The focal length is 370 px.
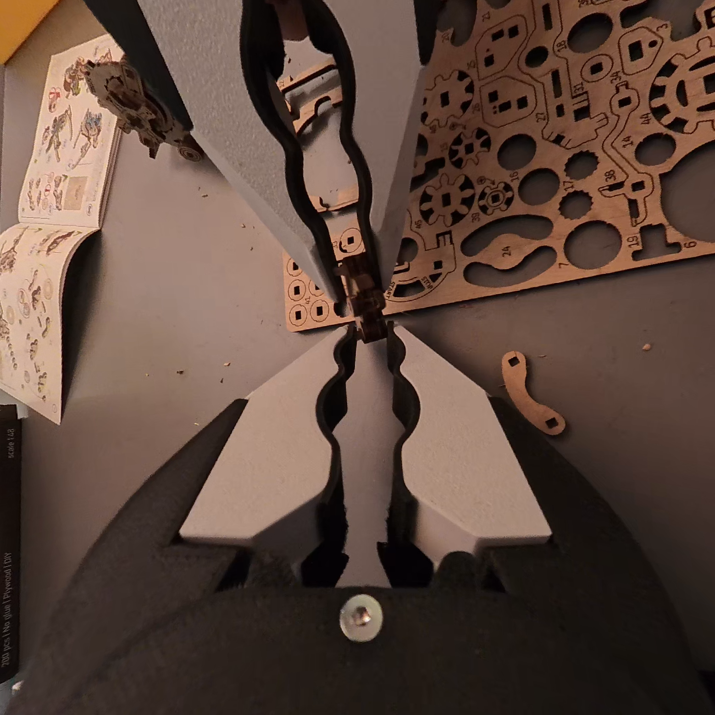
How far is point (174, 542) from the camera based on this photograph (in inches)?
2.56

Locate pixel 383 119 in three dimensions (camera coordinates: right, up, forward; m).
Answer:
(0.008, 0.065, 0.102)

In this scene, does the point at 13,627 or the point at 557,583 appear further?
the point at 13,627

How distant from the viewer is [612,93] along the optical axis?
119 millimetres

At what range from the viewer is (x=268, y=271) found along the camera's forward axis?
7.66 inches

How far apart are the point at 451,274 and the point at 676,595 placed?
4.82 inches

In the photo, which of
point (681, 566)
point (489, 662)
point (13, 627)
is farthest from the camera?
point (13, 627)

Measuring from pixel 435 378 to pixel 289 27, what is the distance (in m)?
0.141

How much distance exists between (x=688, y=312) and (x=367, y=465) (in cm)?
12.2

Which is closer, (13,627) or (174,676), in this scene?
(174,676)

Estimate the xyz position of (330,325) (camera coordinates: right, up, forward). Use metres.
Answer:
(-0.011, 0.014, 0.168)

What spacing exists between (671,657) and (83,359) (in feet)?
1.101

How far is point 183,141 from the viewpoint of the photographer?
0.208 m

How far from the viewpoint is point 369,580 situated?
0.492ft

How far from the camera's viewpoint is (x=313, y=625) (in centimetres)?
4.9

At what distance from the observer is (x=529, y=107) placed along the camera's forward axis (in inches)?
5.21

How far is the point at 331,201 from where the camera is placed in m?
0.178

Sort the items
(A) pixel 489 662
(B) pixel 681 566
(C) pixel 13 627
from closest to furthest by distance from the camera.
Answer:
(A) pixel 489 662
(B) pixel 681 566
(C) pixel 13 627

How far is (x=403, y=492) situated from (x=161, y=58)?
0.119 meters

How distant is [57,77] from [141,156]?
0.176 m

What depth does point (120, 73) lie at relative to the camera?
189 mm

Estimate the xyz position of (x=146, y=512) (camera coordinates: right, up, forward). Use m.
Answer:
(-0.039, -0.029, 0.070)
